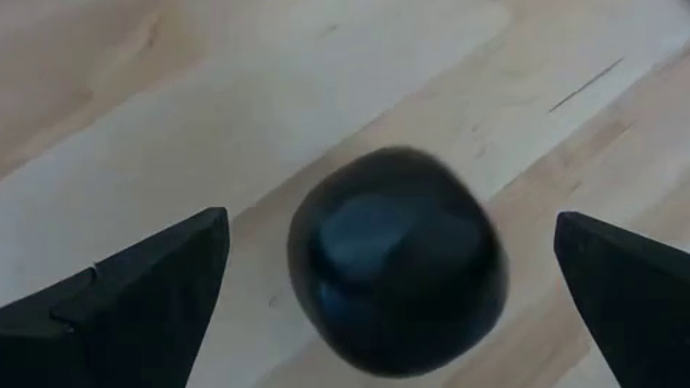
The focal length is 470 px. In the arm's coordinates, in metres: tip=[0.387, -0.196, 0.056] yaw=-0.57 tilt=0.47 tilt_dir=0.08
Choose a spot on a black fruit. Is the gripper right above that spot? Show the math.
Black fruit: at (397, 260)
Going straight down, the gripper lands at: (394, 229)
Gap right in the picture ≈ -0.003 m
Gap up in the picture ≈ -0.005 m
Picture right, in the arm's axes = (cos(yaw), sin(yaw)) = (cos(-0.57), sin(-0.57)) = (0.842, -0.540)
Picture up, in the arm's axes = (-sin(yaw), cos(yaw)) = (0.540, 0.842)
Move = gap right × picture right + gap up × picture up = -0.003 × (0.842, -0.540) + (-0.005) × (0.540, 0.842) = (-0.005, -0.003) m
New position = tip + move = (0.387, -0.196) + (-0.005, -0.003) = (0.382, -0.199) m
Distance to move = √((-0.005)² + (-0.003)²) = 0.006 m
Lined up (within 0.02 m)? 0.006 < 0.02, so yes
